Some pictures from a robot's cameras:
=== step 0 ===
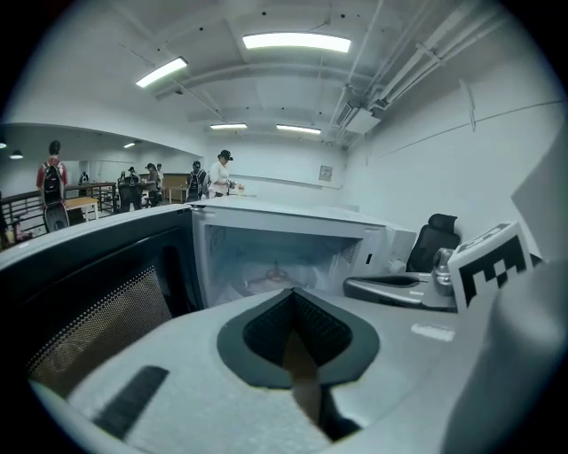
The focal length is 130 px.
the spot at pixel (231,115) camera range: 11 feet
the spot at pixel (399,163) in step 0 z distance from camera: 6 feet
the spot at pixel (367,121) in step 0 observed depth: 7 feet
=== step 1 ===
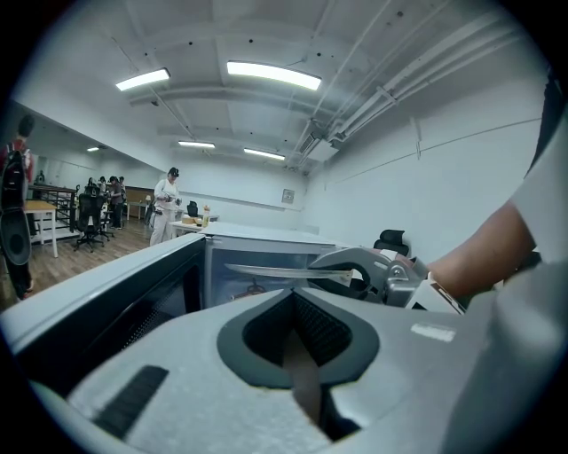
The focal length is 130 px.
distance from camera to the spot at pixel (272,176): 16 feet
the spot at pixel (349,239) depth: 8 feet
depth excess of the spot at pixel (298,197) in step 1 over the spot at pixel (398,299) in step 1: 17 feet
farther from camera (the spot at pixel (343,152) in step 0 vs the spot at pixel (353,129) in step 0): the spot at pixel (343,152) in step 0
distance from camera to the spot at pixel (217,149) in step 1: 13 feet
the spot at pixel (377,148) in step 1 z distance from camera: 6 feet
